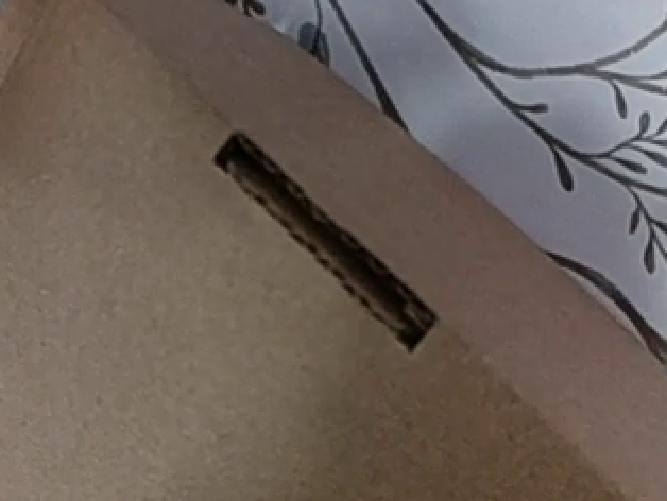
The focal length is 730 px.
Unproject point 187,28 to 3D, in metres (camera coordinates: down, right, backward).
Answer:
(-0.031, -0.020, -0.097)

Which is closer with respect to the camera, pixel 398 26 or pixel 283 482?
pixel 283 482

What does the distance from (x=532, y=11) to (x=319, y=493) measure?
0.297 feet

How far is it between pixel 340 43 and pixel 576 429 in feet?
0.302

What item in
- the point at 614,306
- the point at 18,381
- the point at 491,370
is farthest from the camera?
the point at 614,306

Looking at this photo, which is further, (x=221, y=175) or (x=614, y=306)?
(x=614, y=306)

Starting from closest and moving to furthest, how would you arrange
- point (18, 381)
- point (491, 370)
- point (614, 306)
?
1. point (491, 370)
2. point (18, 381)
3. point (614, 306)

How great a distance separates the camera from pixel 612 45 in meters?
0.117

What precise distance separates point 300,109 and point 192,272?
30 mm

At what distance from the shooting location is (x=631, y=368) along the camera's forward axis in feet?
0.338

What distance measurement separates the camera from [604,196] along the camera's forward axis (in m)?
0.121

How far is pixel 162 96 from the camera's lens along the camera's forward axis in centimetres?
8.1

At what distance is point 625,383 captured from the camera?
9.5cm

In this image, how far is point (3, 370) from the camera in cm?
9.8

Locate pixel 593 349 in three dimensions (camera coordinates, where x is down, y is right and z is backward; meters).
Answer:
(0.014, 0.037, -0.097)

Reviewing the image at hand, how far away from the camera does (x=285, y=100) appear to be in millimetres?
98

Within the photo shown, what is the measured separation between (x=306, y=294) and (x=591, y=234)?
0.067m

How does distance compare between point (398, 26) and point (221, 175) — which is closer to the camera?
point (221, 175)

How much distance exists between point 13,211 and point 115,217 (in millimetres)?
19

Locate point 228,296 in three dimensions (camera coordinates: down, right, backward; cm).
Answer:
(0.5, -1.2, -8.1)

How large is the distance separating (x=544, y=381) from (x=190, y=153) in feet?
0.154

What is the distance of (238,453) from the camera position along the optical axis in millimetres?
84

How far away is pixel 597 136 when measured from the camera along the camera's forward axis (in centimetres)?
12.0
